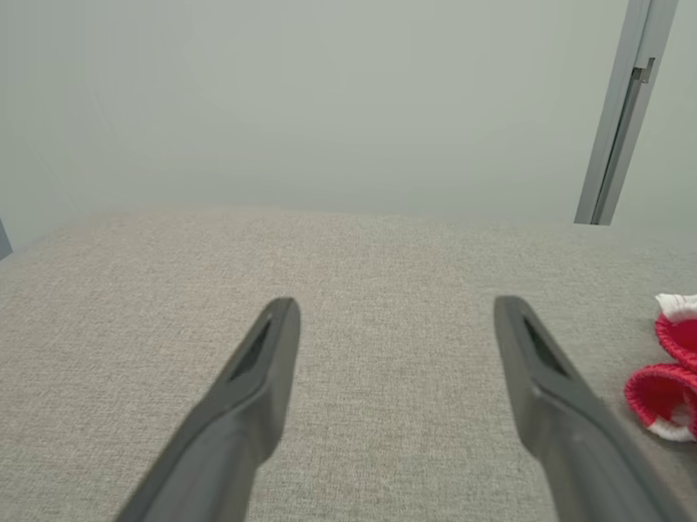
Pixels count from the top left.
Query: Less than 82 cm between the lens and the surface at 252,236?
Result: yes
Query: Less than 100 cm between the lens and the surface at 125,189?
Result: yes
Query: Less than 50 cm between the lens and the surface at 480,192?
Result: no
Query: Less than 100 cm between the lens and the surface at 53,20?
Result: yes
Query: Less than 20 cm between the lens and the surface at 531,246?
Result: no
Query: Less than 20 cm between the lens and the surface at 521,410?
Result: yes
